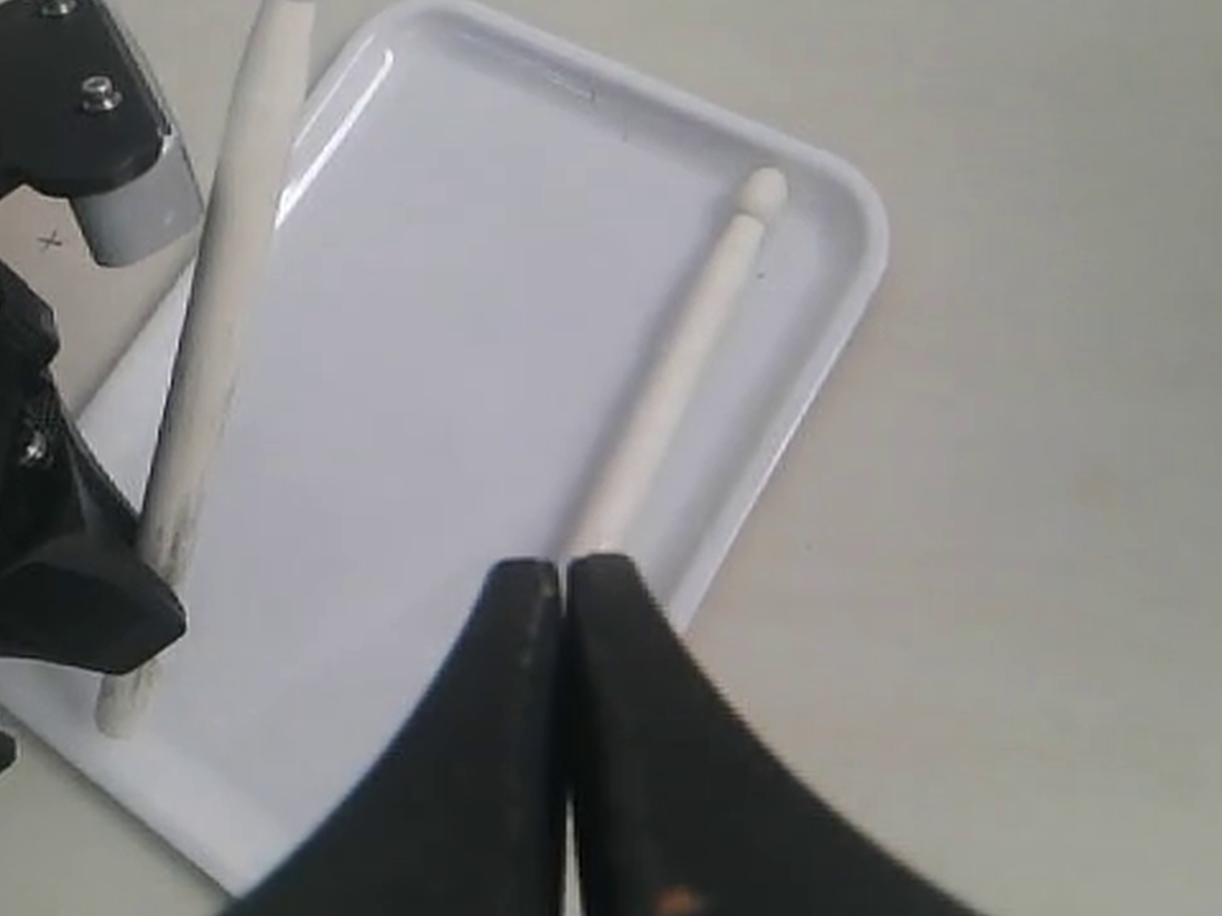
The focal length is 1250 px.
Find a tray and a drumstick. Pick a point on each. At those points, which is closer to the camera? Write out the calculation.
Tray: at (503, 210), depth ≈ 39.8 cm
Drumstick: at (248, 141), depth ≈ 25.4 cm
Comparison: 25.4 < 39.8
Answer: drumstick
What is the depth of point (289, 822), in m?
0.345
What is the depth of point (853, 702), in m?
0.324
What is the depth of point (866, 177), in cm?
37.0
